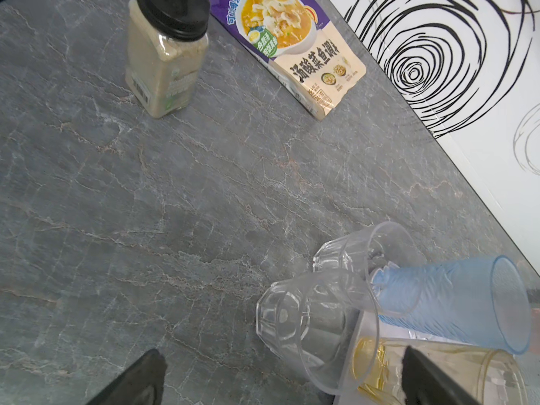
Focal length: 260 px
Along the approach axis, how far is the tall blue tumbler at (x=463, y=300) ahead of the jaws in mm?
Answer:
roughly 115 millimetres
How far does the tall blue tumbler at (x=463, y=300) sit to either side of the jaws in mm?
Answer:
right 166 millimetres
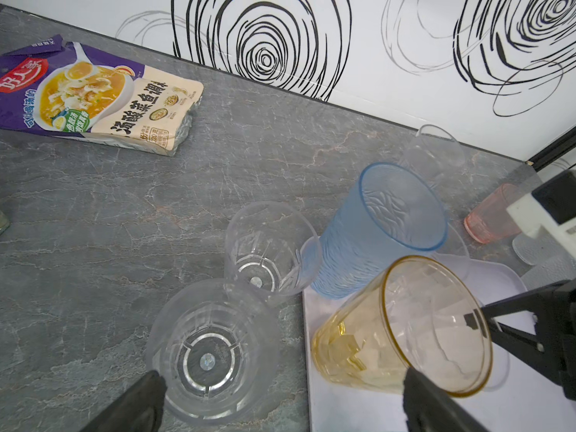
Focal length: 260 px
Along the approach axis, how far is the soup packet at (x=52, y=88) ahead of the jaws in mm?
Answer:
roughly 286 millimetres
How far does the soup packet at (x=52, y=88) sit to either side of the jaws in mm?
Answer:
left 277 millimetres
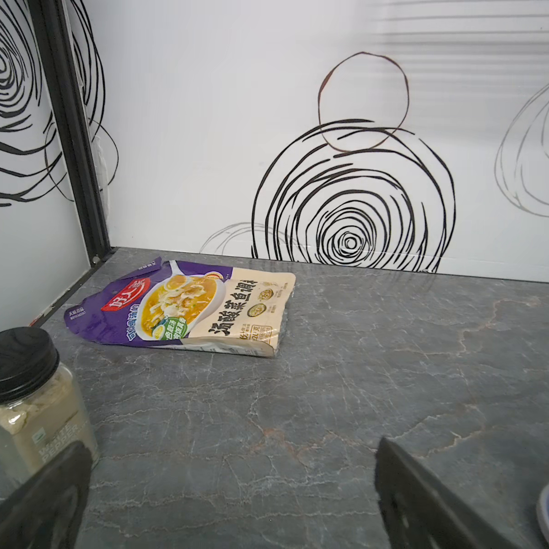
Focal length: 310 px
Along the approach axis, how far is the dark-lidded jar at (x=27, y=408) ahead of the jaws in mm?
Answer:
roughly 53 millimetres
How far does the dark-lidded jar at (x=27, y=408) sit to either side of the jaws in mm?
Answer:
left 109 millimetres
